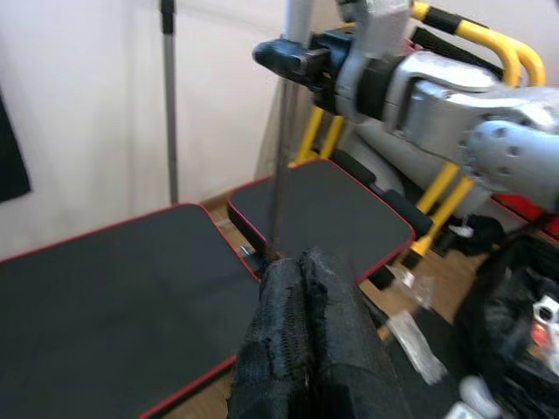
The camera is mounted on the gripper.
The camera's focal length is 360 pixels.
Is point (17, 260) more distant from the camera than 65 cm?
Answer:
no
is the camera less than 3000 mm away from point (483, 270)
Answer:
yes
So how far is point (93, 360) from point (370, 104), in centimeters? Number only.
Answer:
43.3
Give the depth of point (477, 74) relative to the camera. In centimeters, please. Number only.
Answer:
22.9
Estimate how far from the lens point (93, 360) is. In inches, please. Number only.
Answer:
17.0
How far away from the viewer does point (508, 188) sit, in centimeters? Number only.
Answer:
21.7
